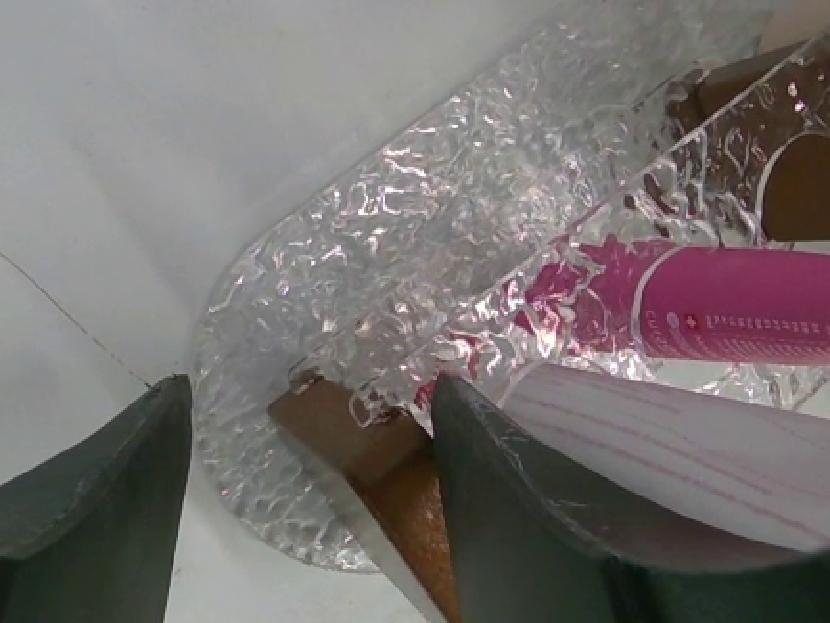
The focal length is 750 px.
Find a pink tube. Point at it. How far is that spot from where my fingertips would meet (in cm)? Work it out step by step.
Where the fingertips would meet: at (305, 386), depth ≈ 14.9 cm
Pink tube: at (664, 299), depth ≈ 17.5 cm
Ahead = object depth − fingertip depth = 17.5 − 14.9 = 2.6 cm
Right of the fingertips ≈ 8.4 cm
Down from the fingertips ≈ -1.7 cm
Straight-line distance = √(ahead² + right² + down²) = √(2.6² + 8.4² + (-1.7)²) = 9.0 cm
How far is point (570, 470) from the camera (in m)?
0.10
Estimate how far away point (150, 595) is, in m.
0.12
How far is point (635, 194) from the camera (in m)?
0.20
